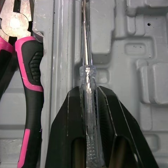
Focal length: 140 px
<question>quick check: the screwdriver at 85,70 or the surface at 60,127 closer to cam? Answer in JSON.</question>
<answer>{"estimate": "surface at 60,127"}</answer>
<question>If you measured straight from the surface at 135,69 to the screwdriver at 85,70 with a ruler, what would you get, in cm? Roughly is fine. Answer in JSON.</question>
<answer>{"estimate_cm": 5}</answer>
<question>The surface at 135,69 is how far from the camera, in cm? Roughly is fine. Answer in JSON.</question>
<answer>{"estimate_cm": 12}</answer>
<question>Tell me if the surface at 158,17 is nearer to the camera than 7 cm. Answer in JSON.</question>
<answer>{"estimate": false}</answer>
